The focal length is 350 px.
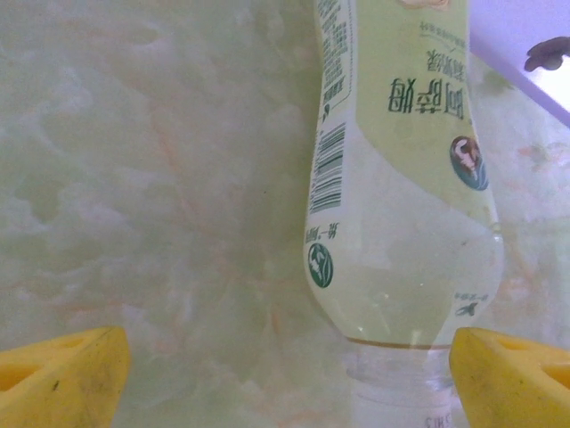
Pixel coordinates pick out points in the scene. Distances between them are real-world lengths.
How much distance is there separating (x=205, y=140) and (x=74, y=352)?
82mm

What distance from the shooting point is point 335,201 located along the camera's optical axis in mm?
106

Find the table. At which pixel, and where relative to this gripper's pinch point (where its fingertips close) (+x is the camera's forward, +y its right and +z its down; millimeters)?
[134,177], offset (20, -51, -42)

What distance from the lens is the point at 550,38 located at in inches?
9.54

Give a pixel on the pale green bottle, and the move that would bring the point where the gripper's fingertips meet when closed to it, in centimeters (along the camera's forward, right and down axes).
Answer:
[401, 223], offset (-0.2, 3.0, -2.7)

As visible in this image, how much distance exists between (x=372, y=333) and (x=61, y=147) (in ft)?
0.356

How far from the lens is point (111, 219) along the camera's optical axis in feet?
0.361

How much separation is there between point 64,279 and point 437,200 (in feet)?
0.355

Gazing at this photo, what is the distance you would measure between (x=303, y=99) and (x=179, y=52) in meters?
0.055

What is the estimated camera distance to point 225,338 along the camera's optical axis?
120 mm

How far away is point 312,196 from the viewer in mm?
118

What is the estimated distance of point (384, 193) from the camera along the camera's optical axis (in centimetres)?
9.7

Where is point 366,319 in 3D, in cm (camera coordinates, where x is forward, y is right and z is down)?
(9.7, 2.3, 2.9)

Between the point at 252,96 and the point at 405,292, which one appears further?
the point at 252,96

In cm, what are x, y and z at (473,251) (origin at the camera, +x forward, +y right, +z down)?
(9.5, 5.2, 1.0)

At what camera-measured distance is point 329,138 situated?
0.384 feet

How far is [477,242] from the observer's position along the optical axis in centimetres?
9.6

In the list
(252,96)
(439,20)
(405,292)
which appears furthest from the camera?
(252,96)

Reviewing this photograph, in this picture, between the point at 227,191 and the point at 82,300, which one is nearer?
the point at 82,300
